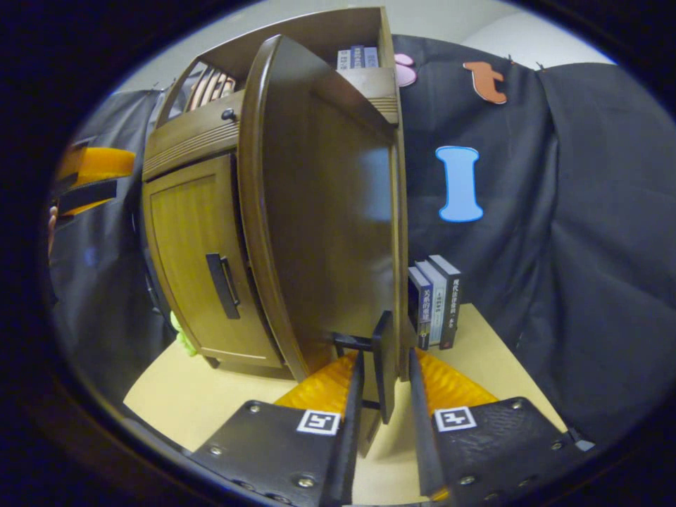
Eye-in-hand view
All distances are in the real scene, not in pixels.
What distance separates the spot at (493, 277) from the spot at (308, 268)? 32.1 inches
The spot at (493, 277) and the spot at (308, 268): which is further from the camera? the spot at (493, 277)
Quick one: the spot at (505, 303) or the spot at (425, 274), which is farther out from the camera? the spot at (505, 303)
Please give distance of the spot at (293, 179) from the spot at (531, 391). 23.5 inches
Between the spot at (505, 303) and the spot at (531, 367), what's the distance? 15.6 inches
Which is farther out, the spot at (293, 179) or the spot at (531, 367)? the spot at (531, 367)
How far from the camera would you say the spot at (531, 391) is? 10.3 inches
